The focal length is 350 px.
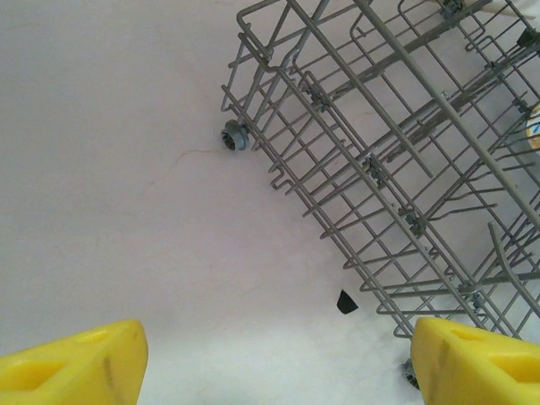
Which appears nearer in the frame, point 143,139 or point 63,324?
point 63,324

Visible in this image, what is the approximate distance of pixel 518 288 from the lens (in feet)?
0.70

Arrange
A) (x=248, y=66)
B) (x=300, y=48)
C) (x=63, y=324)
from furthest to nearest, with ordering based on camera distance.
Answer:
(x=248, y=66), (x=63, y=324), (x=300, y=48)

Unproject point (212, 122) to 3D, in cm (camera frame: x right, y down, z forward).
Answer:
(-6.7, -9.4, 41.2)

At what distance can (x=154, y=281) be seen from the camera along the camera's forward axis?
34.2 cm

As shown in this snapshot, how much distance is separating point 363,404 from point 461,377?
34.8cm

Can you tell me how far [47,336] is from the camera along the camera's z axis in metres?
0.30

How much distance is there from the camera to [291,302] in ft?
1.23

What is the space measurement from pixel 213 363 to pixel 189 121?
260 mm

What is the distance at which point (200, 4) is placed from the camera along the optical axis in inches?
18.04

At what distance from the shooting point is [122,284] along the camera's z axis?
333 millimetres

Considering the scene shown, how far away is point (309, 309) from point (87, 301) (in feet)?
0.72

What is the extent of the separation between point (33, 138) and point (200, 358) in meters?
0.27

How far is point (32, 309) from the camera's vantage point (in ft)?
1.00

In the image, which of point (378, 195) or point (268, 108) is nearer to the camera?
point (378, 195)

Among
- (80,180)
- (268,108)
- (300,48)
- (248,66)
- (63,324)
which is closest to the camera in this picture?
(300,48)

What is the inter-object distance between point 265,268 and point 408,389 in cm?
20.7

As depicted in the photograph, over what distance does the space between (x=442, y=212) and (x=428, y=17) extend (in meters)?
0.32

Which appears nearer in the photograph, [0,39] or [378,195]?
[378,195]

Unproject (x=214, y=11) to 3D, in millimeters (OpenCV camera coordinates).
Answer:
(-73, -251, 461)

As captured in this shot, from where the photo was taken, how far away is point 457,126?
0.19 meters

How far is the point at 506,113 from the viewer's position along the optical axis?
1.723ft

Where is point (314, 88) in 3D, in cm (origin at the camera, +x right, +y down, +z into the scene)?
(5.3, -13.8, 42.5)
